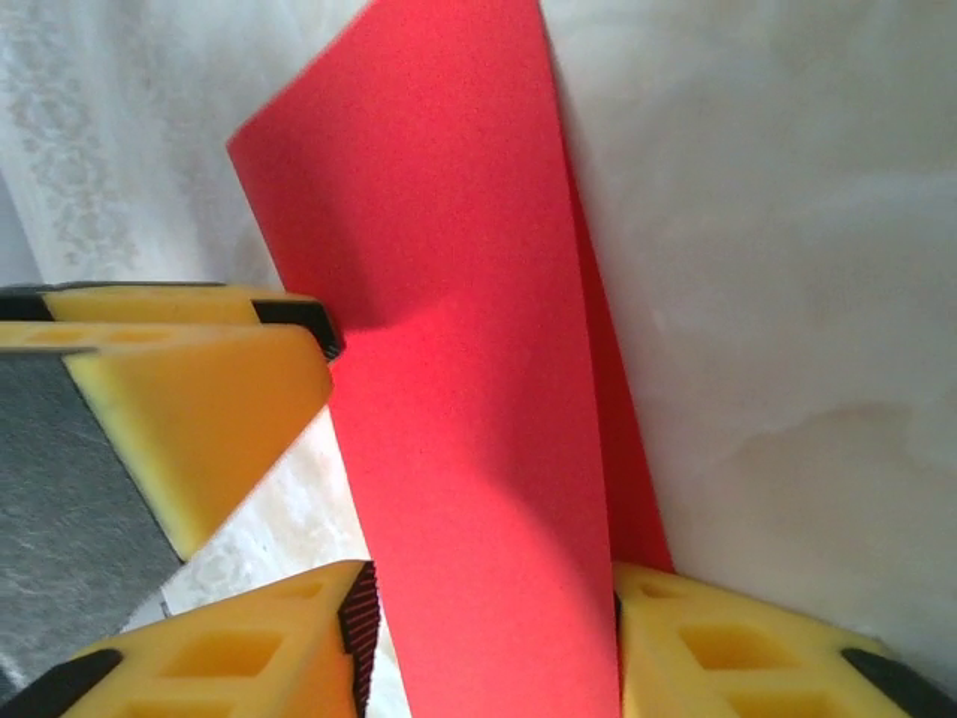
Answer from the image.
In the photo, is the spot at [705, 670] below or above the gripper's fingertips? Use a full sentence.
In the photo, the spot at [705, 670] is below the gripper's fingertips.
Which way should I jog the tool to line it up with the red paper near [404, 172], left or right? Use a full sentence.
To line up with the red paper near [404, 172], the gripper must shift left.
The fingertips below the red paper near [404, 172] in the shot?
Yes.
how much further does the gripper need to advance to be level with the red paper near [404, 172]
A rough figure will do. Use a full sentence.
Projected onto the approach axis, the distance from the fingertips to the red paper near [404, 172] comes to 0.04 meters.
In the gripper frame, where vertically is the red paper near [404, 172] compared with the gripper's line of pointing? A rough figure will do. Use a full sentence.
In the wrist view, the vertical jog that puts the tool tip in line with the red paper near [404, 172] is 0.06 meters up.
